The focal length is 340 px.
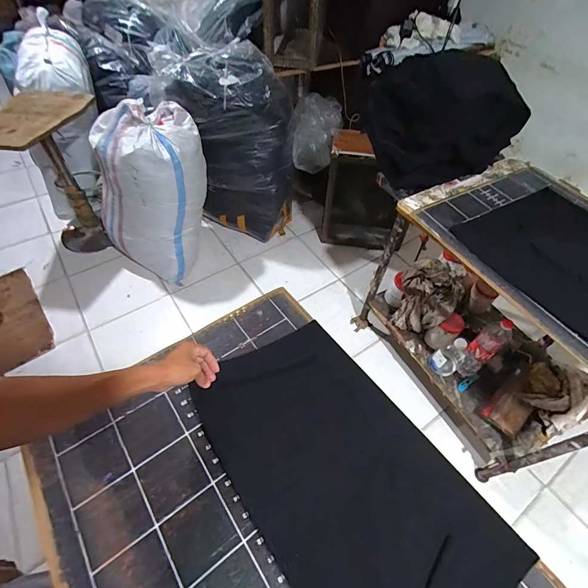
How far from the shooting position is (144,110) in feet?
5.657

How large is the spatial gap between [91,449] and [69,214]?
2.255 meters

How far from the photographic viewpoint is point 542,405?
1179 mm

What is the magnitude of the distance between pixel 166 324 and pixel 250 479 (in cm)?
131.4

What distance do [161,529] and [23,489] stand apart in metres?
1.166

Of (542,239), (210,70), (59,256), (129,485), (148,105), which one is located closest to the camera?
(129,485)

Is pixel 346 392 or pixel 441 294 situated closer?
pixel 346 392

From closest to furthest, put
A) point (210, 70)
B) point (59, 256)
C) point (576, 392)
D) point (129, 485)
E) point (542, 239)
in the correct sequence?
point (129, 485) < point (542, 239) < point (576, 392) < point (210, 70) < point (59, 256)

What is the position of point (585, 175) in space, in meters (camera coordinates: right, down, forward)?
(1.619, -0.658, 1.872)

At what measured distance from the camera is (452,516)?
532mm

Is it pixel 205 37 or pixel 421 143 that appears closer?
pixel 421 143

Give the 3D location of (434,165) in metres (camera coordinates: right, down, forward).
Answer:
(0.441, -0.403, 1.057)

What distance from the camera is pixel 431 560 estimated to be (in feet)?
1.665

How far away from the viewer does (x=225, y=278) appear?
188.3 centimetres

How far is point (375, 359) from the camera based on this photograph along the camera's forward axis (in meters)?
1.547

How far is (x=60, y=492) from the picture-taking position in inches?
22.19

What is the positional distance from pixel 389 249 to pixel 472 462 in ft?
2.885

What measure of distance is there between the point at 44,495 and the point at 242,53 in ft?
5.241

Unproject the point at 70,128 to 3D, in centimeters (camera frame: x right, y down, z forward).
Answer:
(-136.3, -100.7, 204.9)

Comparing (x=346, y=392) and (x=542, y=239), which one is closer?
(x=346, y=392)

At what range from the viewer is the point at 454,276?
1464 millimetres

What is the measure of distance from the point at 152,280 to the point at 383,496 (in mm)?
1650

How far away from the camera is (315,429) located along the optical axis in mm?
630
